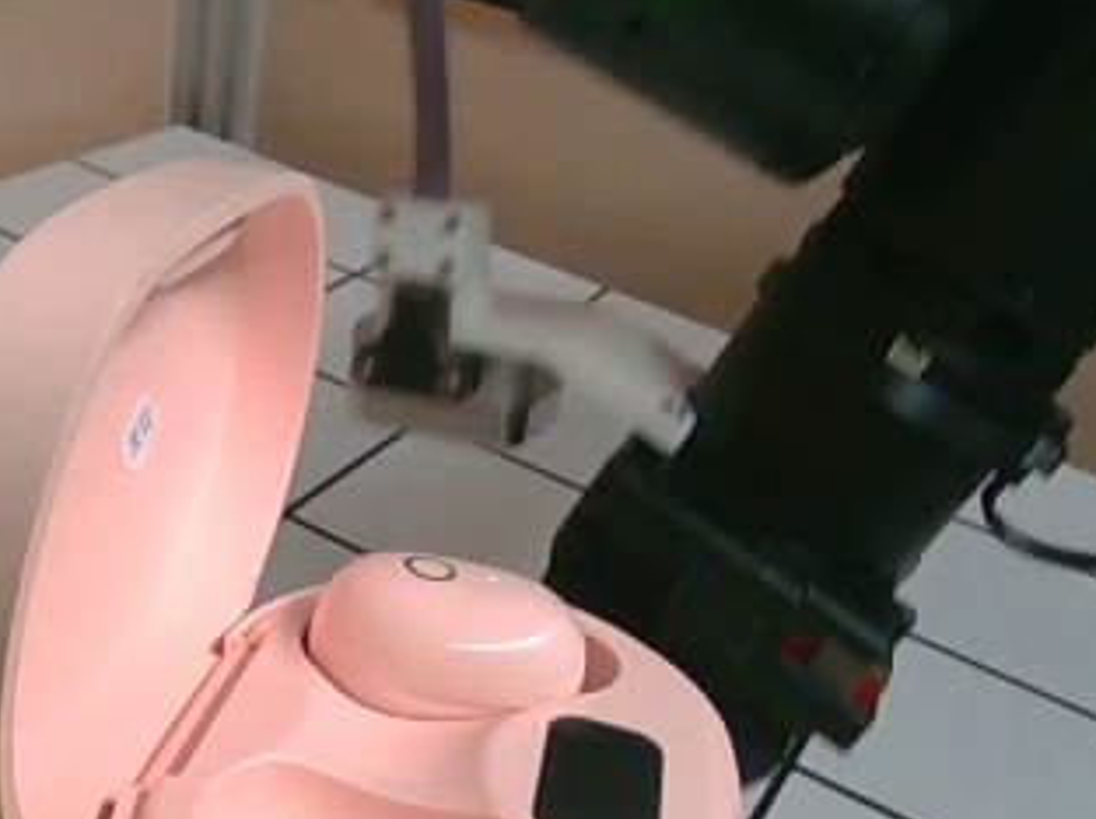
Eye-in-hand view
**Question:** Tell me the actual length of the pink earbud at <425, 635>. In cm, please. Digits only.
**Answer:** 2.1

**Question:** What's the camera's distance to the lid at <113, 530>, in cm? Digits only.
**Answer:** 10.9

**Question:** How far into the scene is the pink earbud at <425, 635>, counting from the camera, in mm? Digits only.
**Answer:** 103

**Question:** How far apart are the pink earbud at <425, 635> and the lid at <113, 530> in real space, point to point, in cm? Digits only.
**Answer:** 2.6

